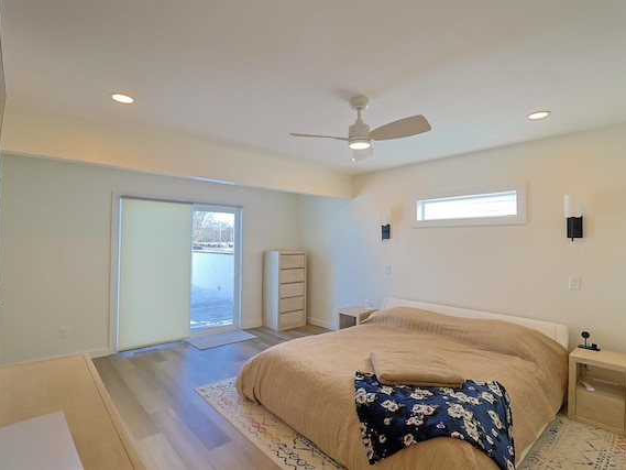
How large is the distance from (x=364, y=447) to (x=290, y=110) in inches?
92.5

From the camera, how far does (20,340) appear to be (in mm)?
3423

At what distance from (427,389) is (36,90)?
3328mm

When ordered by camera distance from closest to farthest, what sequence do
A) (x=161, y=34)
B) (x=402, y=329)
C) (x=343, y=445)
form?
(x=161, y=34) < (x=343, y=445) < (x=402, y=329)

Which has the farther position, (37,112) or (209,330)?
(209,330)

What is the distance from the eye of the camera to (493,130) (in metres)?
2.92

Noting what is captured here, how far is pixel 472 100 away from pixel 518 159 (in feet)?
4.74

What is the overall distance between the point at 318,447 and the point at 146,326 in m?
3.01

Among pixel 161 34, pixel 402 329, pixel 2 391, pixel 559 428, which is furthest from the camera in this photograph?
pixel 402 329

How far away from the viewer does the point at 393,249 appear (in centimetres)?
444

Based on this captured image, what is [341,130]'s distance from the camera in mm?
2918

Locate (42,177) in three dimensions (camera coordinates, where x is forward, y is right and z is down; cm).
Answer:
(352, -296, -63)

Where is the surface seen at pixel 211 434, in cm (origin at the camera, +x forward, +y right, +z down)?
(244, -77, 151)

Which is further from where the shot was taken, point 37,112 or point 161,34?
point 37,112

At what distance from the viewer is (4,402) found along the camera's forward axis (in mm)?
1268

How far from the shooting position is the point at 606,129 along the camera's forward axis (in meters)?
2.83

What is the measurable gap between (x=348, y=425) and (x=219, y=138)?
2763mm

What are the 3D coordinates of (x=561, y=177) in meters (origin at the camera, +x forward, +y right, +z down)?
(3.07, 2.39, -0.55)

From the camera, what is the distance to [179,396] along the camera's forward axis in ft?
9.79

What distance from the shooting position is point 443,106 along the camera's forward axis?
2.42 meters

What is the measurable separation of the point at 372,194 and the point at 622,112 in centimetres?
272

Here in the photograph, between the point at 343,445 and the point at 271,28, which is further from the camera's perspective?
the point at 343,445

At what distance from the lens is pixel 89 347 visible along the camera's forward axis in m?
3.83
